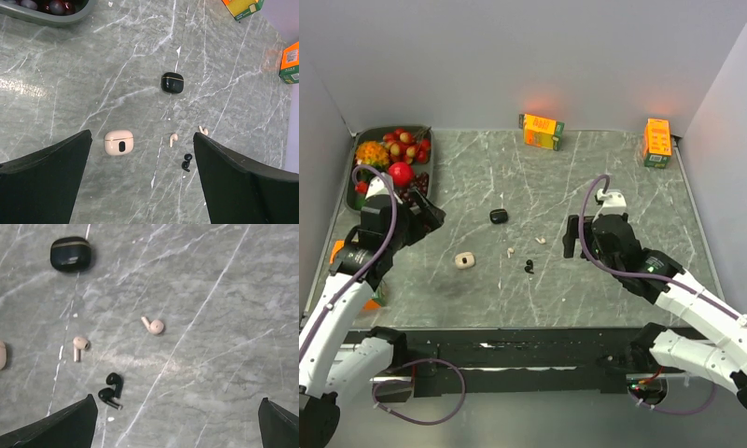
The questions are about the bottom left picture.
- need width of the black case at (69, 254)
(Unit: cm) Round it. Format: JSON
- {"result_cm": 5}
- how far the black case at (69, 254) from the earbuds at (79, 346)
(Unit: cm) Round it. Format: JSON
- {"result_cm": 12}
